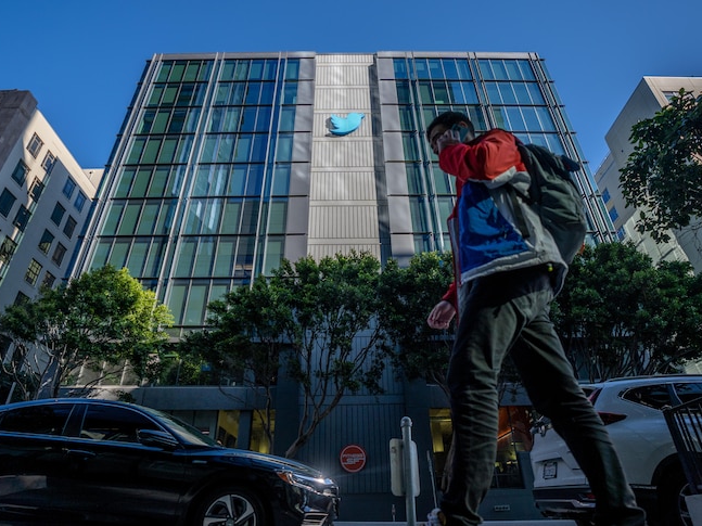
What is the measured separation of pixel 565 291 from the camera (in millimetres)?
14478

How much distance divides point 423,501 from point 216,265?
14405 millimetres

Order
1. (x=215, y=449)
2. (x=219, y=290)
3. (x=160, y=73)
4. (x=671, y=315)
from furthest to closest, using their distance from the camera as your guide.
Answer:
1. (x=160, y=73)
2. (x=219, y=290)
3. (x=671, y=315)
4. (x=215, y=449)

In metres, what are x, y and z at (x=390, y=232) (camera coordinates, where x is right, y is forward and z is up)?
(2.08, 23.35, 1.62)

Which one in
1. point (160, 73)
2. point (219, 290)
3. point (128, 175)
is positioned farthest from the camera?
point (160, 73)

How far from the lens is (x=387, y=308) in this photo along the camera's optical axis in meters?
15.3

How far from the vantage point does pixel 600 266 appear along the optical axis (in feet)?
48.3

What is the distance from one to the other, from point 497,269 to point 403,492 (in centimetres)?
457

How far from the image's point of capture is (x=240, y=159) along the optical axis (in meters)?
26.8

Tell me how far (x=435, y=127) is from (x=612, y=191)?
124ft

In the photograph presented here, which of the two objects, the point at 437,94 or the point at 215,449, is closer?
the point at 215,449

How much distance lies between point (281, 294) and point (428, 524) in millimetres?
13288

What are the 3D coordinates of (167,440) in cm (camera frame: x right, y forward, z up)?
(-190, 449, -184)

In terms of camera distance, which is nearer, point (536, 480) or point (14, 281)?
point (536, 480)

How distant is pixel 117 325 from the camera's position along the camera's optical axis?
1659 centimetres

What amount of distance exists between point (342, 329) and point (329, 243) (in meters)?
9.04

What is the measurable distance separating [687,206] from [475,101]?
2216 centimetres

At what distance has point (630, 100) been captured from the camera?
105 ft

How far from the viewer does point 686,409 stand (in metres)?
3.77

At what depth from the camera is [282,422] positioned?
16913 millimetres

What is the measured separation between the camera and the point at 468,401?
155 cm

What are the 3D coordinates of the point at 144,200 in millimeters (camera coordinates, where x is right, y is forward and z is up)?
(-11680, 24616, 3559)

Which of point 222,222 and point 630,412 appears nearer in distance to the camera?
point 630,412
